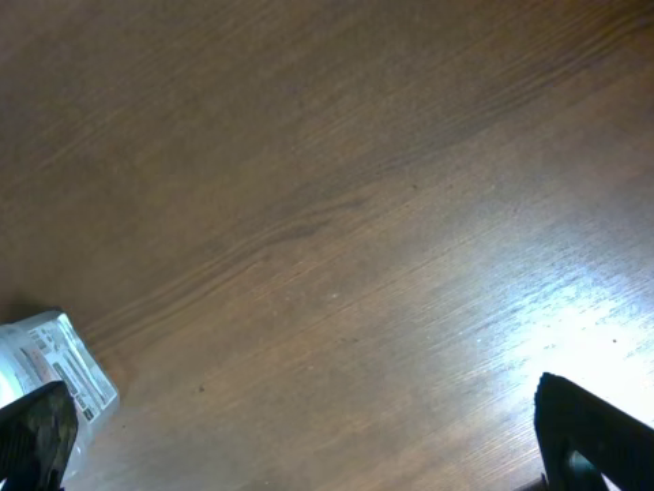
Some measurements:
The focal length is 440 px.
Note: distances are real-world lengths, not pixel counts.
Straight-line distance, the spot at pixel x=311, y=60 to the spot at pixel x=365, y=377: 28.3 cm.
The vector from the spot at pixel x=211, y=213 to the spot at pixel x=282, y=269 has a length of 8.0 cm.
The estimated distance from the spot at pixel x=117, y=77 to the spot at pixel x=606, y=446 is 41.5 cm.
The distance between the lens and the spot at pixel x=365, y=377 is 40.9 cm.
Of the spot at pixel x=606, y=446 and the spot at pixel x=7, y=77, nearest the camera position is the spot at pixel x=606, y=446.
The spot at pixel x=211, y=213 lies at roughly 38.7 cm from the camera.
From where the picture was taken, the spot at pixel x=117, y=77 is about 37.1 cm away.
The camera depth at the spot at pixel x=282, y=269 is 39.5 cm.
